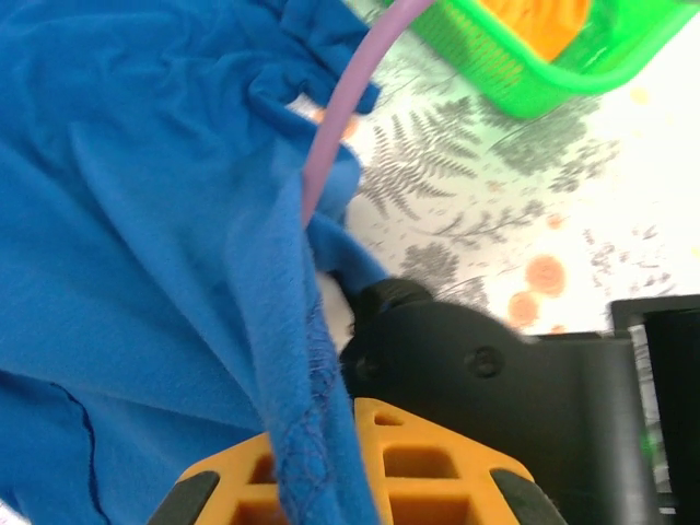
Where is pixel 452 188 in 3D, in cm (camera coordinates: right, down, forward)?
(9.9, -6.8, 39.7)

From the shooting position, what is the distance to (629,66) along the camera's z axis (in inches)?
13.13

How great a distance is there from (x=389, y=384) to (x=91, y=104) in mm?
387

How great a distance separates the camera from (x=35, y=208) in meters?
0.344

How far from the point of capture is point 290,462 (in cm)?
6.4

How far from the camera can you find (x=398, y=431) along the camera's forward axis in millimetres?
76

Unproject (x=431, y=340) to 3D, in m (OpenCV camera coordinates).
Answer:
(0.020, 0.018, 0.101)

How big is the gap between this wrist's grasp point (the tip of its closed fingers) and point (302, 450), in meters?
0.031

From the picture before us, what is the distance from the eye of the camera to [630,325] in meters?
0.148

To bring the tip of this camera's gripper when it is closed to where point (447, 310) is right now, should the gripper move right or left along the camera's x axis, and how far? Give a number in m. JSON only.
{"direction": "right", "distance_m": 0.022}

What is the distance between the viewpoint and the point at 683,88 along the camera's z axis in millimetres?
461

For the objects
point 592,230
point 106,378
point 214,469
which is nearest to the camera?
point 214,469

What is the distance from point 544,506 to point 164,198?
35.6 cm

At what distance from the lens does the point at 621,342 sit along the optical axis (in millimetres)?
85

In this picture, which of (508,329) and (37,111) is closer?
(508,329)

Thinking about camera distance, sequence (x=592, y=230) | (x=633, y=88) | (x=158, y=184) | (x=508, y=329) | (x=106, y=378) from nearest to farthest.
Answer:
(x=508, y=329), (x=106, y=378), (x=158, y=184), (x=592, y=230), (x=633, y=88)

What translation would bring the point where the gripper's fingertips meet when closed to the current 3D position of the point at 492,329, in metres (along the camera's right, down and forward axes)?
(0.031, -0.020, 0.001)

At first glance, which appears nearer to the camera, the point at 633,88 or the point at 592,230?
the point at 592,230

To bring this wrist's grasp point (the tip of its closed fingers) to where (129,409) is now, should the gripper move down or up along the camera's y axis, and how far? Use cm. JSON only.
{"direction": "down", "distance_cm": 6.4}

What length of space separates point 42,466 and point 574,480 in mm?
335

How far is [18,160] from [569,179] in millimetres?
488

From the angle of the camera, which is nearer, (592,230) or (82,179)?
(82,179)

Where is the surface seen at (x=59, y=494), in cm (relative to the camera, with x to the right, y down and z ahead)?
(-18.9, 15.4, 28.3)

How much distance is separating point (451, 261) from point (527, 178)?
11.8cm

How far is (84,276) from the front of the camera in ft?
1.078

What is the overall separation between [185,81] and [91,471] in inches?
12.41

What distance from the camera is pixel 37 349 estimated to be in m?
0.286
